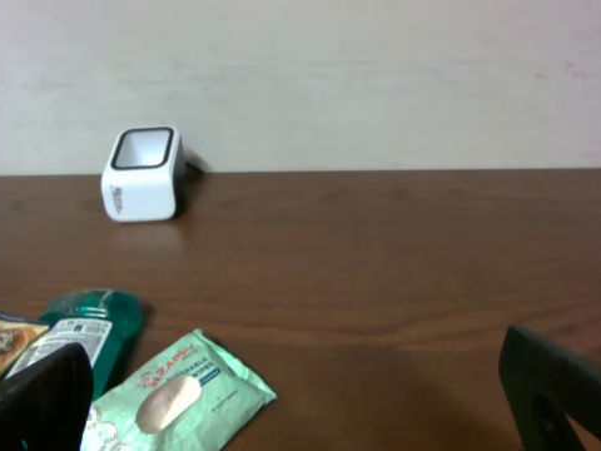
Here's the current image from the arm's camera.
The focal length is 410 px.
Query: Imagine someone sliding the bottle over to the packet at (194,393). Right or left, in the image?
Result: right
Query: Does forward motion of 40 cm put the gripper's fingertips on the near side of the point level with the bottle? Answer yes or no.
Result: no
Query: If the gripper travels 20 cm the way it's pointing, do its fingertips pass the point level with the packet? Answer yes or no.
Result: yes
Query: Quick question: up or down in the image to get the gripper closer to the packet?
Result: down
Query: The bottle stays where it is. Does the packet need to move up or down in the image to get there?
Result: up
